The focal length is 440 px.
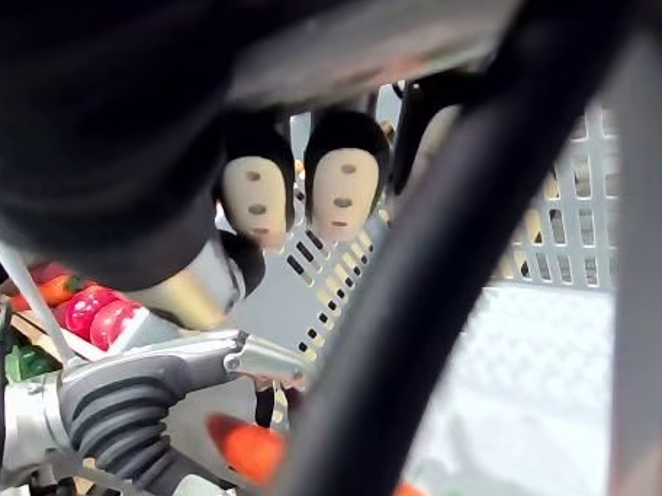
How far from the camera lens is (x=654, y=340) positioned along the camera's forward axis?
9.5 cm

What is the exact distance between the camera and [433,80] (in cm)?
8.5

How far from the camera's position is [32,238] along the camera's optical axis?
0.066m

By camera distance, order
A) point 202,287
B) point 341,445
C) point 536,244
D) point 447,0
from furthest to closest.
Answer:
point 536,244 → point 202,287 → point 447,0 → point 341,445

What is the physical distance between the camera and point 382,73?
0.076 meters

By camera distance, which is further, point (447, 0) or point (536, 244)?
point (536, 244)

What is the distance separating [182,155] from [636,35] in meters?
0.066

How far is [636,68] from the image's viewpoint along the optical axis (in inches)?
3.05

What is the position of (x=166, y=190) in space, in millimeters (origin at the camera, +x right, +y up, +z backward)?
(-26, 9, -67)

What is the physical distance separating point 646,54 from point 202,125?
6.9 cm

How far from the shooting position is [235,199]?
9.5 centimetres

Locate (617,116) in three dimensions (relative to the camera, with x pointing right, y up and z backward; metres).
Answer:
(0.049, 0.023, -0.085)

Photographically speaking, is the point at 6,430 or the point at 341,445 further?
the point at 6,430

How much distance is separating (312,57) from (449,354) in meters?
0.048

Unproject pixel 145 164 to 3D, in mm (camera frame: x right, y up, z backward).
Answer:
(-27, 12, -61)

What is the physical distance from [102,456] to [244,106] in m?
0.190

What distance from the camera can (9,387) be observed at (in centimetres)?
19.8

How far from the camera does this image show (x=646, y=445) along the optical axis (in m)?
0.101

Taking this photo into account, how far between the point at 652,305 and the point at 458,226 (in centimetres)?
6.5

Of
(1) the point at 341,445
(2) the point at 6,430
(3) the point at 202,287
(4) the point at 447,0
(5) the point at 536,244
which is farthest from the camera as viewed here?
(5) the point at 536,244

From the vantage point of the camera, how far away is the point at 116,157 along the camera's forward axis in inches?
2.26

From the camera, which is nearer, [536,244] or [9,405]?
[9,405]
